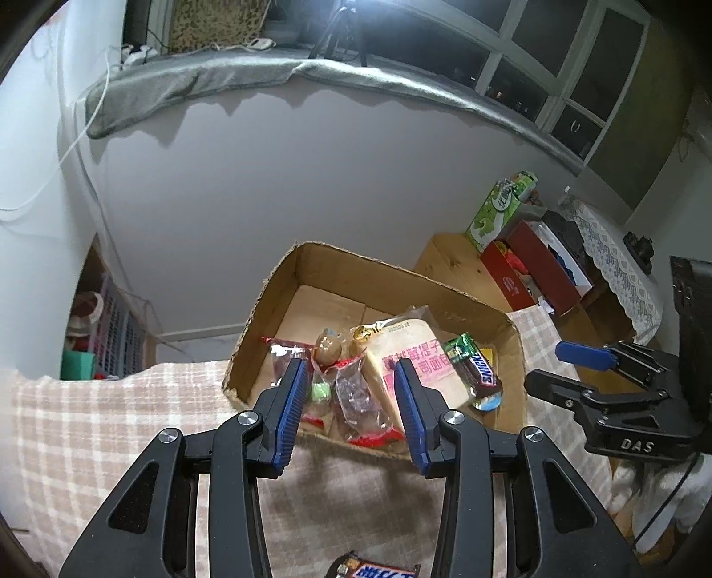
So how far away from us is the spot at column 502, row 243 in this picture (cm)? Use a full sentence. The image puts the spot at column 502, row 243 at a depth of 77.6 cm.
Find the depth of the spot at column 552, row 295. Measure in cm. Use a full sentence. The camera is separated from the spot at column 552, row 295 by 66.2 cm.
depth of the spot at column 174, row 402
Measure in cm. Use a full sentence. The spot at column 174, row 402 is at a depth of 19.7 cm.
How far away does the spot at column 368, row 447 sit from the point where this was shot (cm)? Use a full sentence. From the look of it, the spot at column 368, row 447 is 19.8 cm from the camera.
